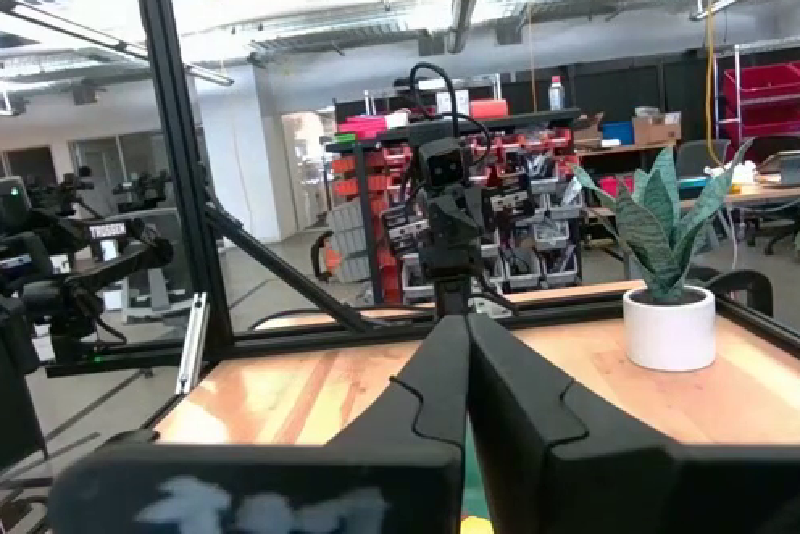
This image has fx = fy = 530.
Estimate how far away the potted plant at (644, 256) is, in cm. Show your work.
Physical size ≈ 22.5 cm
Endpoints: (633, 360), (655, 161)
Size in the image = √((655 - 633)² + (360 - 161)²) = 200 px
Depth = focal length · physical size / size in the image = 530 · 22.5 / 200 = 59.6 cm
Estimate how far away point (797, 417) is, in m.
0.456
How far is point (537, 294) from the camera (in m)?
0.860
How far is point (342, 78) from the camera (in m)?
4.930
